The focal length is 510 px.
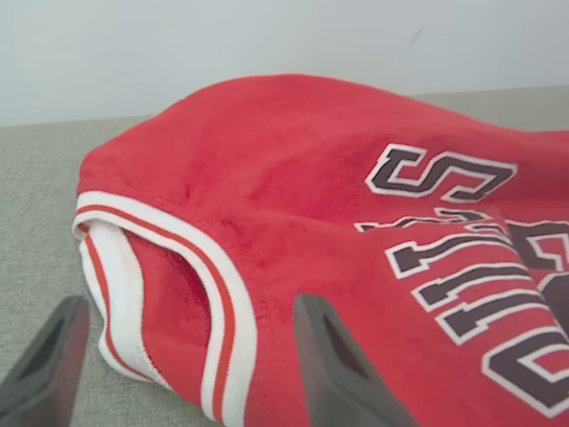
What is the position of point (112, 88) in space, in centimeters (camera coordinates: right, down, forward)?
(-18.0, -13.3, 53.4)

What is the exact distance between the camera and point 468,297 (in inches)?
7.32

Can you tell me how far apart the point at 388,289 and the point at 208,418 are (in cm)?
8.2

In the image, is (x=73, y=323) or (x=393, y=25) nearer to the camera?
(x=73, y=323)

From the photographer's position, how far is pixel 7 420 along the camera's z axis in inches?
2.62

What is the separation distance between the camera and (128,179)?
0.778 feet

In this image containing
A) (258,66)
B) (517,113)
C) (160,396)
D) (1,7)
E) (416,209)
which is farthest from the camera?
(258,66)

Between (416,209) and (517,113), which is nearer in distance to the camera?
(416,209)

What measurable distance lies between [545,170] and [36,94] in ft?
1.527

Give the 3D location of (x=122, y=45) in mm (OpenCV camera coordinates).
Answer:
(-162, -169, 517)

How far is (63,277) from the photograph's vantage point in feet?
0.732

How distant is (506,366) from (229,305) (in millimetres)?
91

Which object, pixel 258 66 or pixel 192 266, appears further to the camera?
pixel 258 66

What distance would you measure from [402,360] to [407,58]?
1.592 feet

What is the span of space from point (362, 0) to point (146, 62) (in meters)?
0.223

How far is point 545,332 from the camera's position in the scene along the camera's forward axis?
0.556 feet

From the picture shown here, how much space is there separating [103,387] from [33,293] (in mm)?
66

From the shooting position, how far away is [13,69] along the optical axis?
498mm

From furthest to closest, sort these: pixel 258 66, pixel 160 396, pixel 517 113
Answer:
pixel 258 66 → pixel 517 113 → pixel 160 396

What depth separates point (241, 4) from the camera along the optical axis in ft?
1.736

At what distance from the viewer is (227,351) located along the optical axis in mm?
170

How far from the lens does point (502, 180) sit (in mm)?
263

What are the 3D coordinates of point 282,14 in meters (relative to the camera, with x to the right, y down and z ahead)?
(-0.005, -0.196, 0.545)
